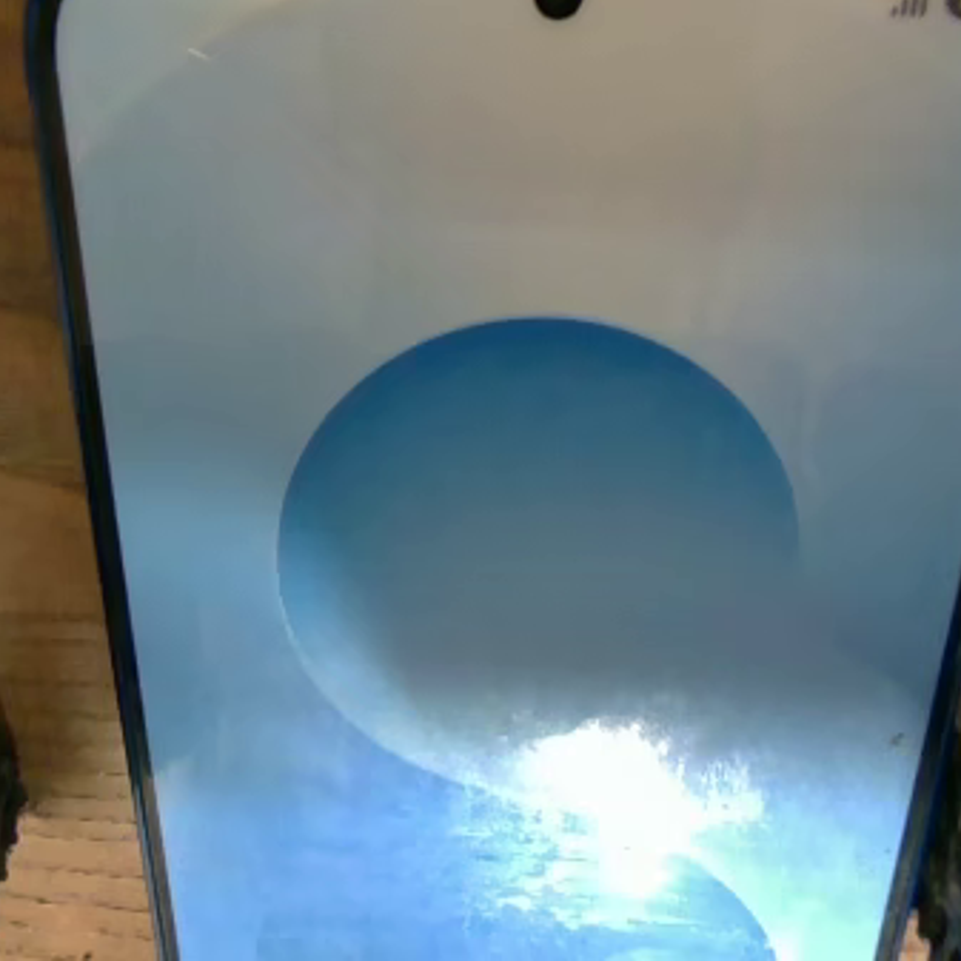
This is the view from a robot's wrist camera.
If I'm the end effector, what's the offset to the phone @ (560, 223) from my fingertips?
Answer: Right: 8 mm, up: 57 mm and back: 1 mm
